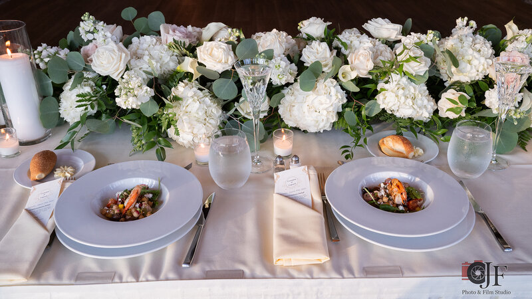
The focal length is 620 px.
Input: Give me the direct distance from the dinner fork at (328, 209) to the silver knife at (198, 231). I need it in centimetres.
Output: ~25.6 centimetres.
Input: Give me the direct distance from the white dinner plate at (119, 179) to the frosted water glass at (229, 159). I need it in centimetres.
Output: ~23.9 centimetres.
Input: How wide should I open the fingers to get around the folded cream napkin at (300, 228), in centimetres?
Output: ~9.2 centimetres.
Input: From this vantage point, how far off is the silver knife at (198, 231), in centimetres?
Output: ~115.3 centimetres.
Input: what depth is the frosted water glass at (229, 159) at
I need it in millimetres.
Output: ~1210 millimetres.
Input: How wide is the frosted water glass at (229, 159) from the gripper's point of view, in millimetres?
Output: ~82 millimetres.
